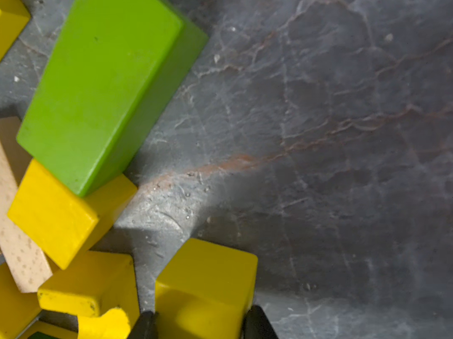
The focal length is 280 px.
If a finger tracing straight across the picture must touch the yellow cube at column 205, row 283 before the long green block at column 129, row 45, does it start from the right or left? right
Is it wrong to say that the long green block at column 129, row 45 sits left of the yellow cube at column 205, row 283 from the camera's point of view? no
